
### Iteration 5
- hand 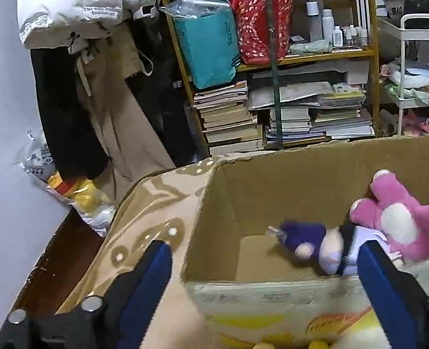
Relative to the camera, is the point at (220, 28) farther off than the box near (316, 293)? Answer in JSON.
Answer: {"value": true}

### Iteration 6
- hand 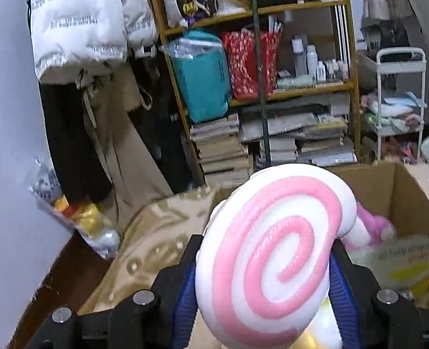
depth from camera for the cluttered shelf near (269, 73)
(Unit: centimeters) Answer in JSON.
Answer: {"value_cm": 98.7}
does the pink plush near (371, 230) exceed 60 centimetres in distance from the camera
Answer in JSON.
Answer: {"value": false}
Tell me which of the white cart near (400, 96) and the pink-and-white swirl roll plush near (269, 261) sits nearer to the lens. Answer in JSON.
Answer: {"value": "pink-and-white swirl roll plush"}

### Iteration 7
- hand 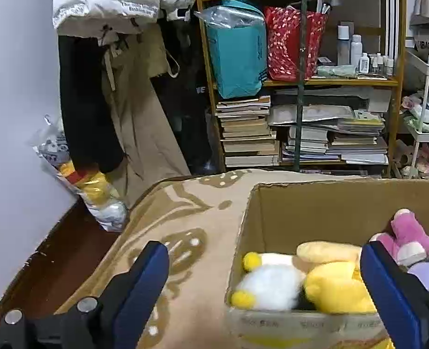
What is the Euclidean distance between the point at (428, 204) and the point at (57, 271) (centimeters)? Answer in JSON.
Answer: {"value_cm": 119.9}
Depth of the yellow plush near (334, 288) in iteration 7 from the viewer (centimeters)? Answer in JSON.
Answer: {"value_cm": 17.3}
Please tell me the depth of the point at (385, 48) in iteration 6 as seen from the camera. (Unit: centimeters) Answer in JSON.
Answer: {"value_cm": 73.8}
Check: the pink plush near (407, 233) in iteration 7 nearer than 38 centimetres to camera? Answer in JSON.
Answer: {"value": true}
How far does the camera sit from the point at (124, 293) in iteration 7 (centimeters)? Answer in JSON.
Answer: {"value_cm": 8.3}
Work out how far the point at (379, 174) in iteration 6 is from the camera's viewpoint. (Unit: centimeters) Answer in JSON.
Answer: {"value_cm": 32.8}
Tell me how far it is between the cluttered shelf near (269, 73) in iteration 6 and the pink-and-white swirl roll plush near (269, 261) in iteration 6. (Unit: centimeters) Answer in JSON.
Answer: {"value_cm": 99.0}
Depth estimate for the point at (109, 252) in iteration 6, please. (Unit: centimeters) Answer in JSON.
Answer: {"value_cm": 115.1}
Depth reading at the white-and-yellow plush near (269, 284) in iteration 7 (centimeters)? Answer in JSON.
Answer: {"value_cm": 18.9}
